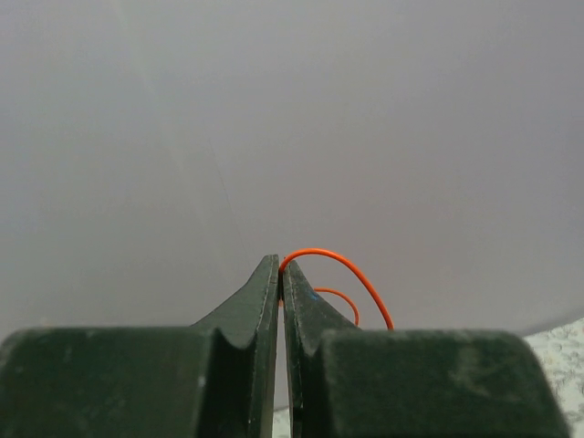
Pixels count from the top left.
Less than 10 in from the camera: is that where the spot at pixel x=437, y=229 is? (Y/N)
N
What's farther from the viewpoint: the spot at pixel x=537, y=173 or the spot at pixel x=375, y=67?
The spot at pixel x=537, y=173
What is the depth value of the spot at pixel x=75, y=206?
16.0 in
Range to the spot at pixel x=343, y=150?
16.5 in
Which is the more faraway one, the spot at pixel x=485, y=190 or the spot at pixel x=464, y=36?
The spot at pixel x=485, y=190
